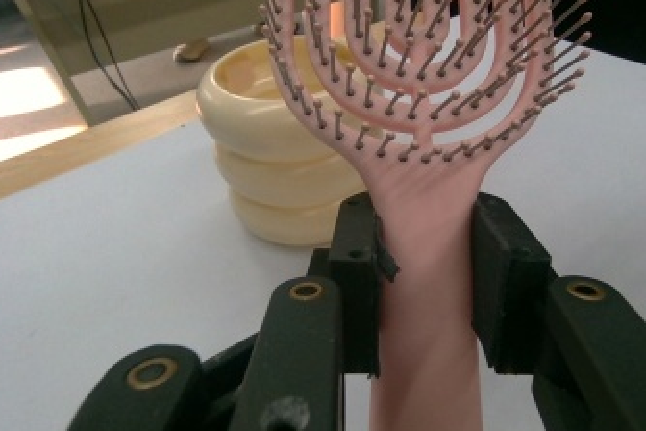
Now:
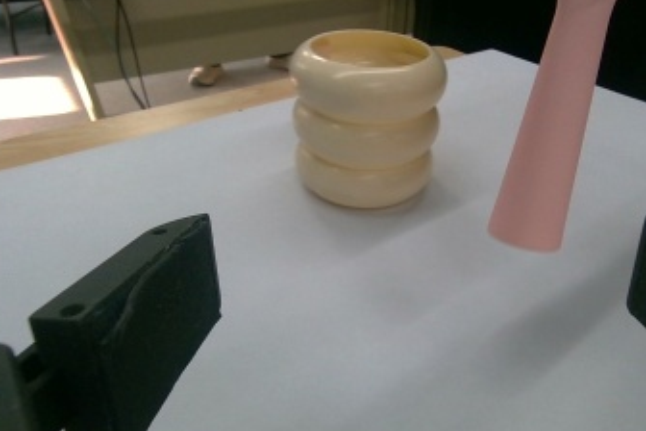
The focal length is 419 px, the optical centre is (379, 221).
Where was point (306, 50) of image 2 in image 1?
[212, 78]
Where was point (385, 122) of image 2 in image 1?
[305, 157]
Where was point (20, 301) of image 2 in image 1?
out of view
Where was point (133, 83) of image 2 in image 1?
[110, 72]
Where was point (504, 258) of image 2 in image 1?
hidden
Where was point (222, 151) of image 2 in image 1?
[156, 180]
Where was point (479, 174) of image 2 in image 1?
hidden
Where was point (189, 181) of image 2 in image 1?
[117, 225]
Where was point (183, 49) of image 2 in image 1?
[156, 29]
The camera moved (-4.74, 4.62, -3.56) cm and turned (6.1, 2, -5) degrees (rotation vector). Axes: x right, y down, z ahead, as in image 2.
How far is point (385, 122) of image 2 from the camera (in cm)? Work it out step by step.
In image 1: (305, 157)
Lens distortion: small
Corrected for the turn = (305, 157) rotated by (-6.1, -2, 5) degrees = (295, 195)
Disparity in x = 295 - 385 = -90 px
Pixels from centre = 295 - 379 = -84 px
Depth = (focal length * move right - pixels from centre * move ahead) / disparity = (419 * (-4.74) - (-84) * (-3.56)) / (-90) = (-1986.06 - 299.04) / (-90) = -2285.1 / (-90) = 25.4 cm
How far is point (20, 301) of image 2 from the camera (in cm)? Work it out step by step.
In image 1: out of view, so can't triangulate
Estimated depth ≈ 22.0 cm
